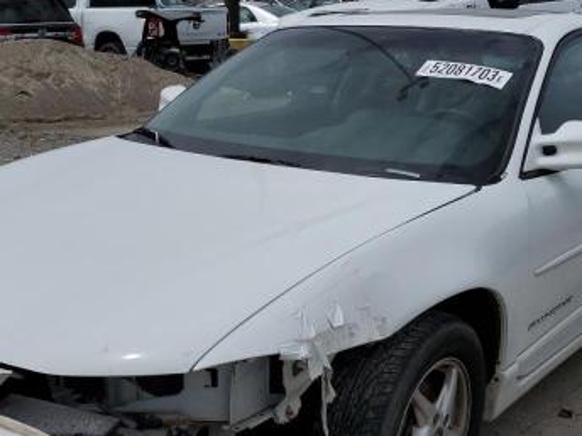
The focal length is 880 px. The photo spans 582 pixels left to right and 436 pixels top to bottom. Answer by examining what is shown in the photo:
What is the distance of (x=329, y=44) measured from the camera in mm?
3703

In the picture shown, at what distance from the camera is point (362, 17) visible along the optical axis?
12.8ft

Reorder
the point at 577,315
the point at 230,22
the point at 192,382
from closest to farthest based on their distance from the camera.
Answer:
the point at 192,382, the point at 577,315, the point at 230,22

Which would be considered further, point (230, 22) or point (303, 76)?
point (230, 22)

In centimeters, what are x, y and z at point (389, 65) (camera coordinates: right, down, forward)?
(38, -58, 344)

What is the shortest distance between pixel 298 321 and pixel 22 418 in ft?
2.24

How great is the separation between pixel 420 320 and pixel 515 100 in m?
1.06

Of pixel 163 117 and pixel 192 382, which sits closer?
pixel 192 382

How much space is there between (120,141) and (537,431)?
2.01 m

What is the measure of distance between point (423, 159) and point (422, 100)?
344mm

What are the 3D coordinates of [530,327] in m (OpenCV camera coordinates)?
(0.81, 0.37, 2.98)

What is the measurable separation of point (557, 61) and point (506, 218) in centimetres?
91

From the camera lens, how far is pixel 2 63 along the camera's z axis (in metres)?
11.6

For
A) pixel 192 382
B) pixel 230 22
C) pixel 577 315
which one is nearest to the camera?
pixel 192 382

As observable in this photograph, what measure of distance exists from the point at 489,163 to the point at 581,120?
0.57 m

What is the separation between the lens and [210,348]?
1.93 meters

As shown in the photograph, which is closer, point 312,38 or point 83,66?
point 312,38

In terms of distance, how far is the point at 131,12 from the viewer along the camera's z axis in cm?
1596

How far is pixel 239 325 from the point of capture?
199 cm

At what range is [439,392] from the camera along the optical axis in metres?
2.65

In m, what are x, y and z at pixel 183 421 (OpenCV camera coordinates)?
(-0.26, 0.48, 2.04)

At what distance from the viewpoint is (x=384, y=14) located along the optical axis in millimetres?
3897

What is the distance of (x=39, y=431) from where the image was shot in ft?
6.22
